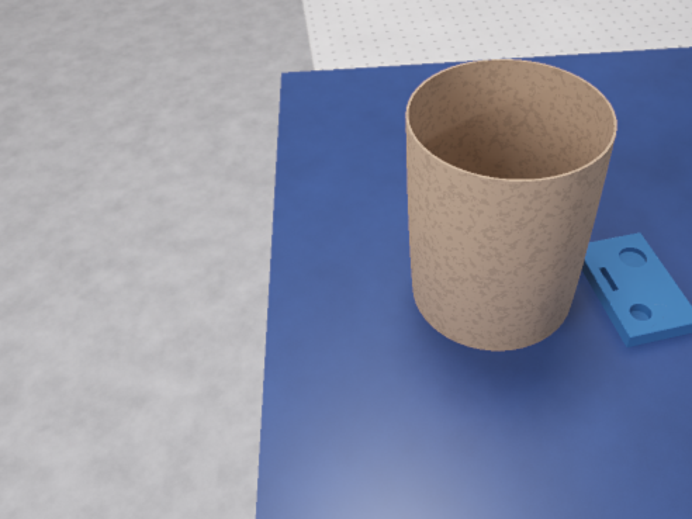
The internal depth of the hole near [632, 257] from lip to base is 0.4 cm.
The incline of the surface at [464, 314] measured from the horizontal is 88°.
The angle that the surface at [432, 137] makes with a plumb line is 0°.
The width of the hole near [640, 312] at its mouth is 1.3 cm.
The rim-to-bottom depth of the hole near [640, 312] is 0.7 cm.
